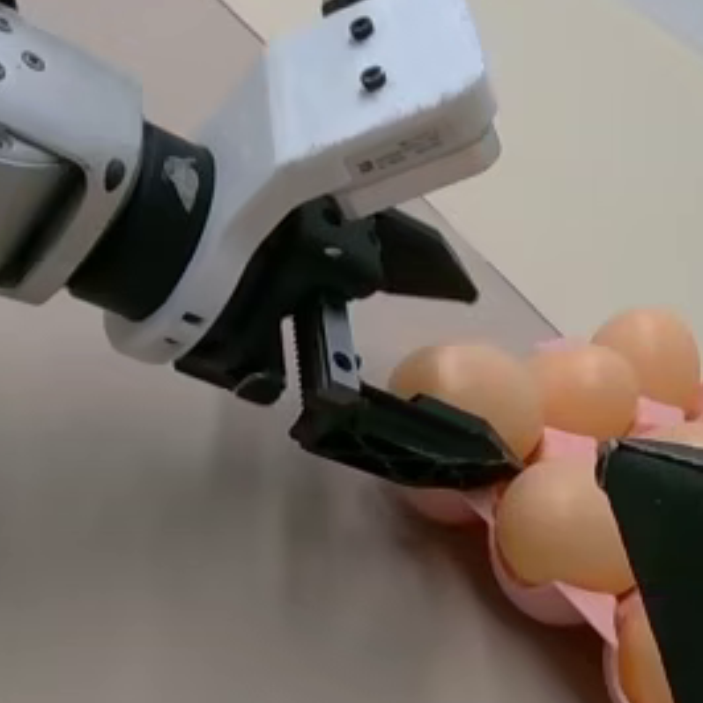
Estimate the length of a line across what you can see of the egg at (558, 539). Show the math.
True span ≈ 3.3 cm
Edges: (534, 466), (572, 582)
Span in the image = sqrt((572 - 534)^2 + (582 - 466)^2) = 122 px
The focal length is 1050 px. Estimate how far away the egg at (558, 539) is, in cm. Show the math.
Depth = focal length * true span / span in the image = 1050 * 3.3 / 122 = 28.4 cm
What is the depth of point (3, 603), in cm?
27.3
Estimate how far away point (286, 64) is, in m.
0.246
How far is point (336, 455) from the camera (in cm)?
28.7
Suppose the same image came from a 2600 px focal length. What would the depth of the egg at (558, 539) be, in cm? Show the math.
Depth = focal length * true span / span in the image = 2600 * 3.3 / 122 = 70.3 cm
